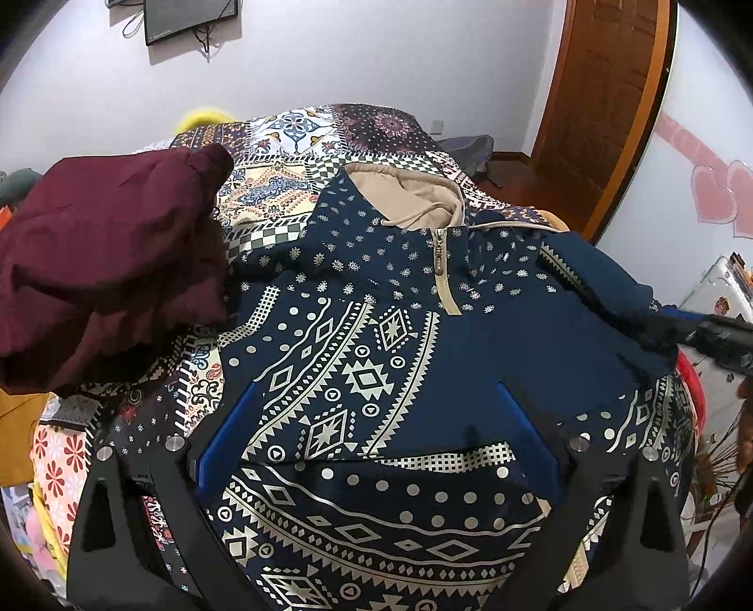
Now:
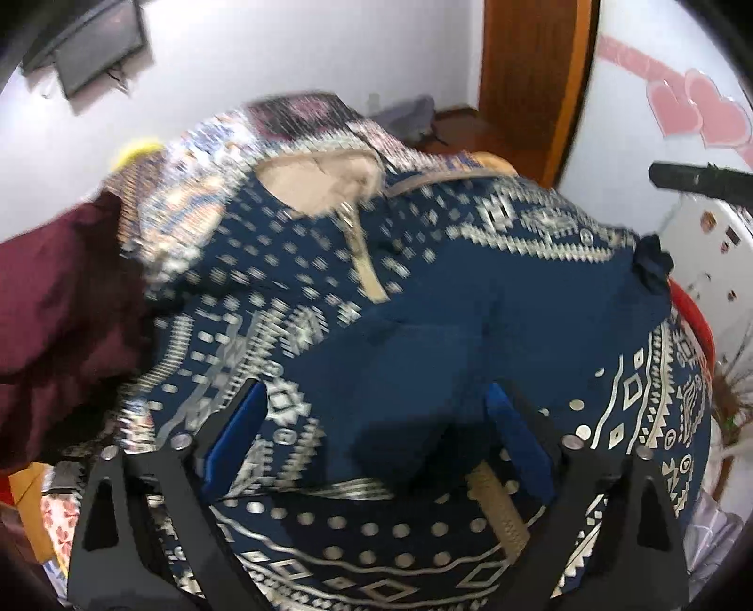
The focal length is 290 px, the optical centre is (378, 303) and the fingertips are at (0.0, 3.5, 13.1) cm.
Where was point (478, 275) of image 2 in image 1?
[539, 311]
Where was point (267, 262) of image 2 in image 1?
[362, 258]
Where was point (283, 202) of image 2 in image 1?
[375, 208]
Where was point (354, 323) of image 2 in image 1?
[435, 329]
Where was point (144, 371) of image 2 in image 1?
[221, 328]
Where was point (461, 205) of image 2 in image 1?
[529, 250]
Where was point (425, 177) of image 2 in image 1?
[502, 220]
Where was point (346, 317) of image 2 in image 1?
[429, 322]
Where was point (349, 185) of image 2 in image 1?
[435, 209]
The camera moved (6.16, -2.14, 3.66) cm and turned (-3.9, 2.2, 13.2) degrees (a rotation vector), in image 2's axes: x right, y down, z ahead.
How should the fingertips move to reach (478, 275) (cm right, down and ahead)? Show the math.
Same point in image 1: (539, 311)
Lens distortion: too large to triangulate
Depth ≈ 20.9 cm
Right of the camera ≈ 7.5 cm
Down from the camera ≈ -2.1 cm
Offset = (right, down, depth) - fingertips = (7.5, -2.1, 20.9) - (0.0, 3.5, 13.1) = (7.5, -5.6, 7.8) cm
Would the fingertips close on that exact spot? no
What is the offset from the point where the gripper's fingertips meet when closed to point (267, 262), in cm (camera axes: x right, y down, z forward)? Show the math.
Same point in image 1: (362, 258)
Lens distortion: too large to triangulate
Depth ≈ 25.2 cm
Right of the camera ≈ -10.2 cm
Down from the camera ≈ -3.8 cm
Offset = (right, down, depth) - fingertips = (-10.2, -3.8, 25.2) - (0.0, 3.5, 13.1) = (-10.2, -7.3, 12.1) cm
Would the fingertips close on that exact spot? no
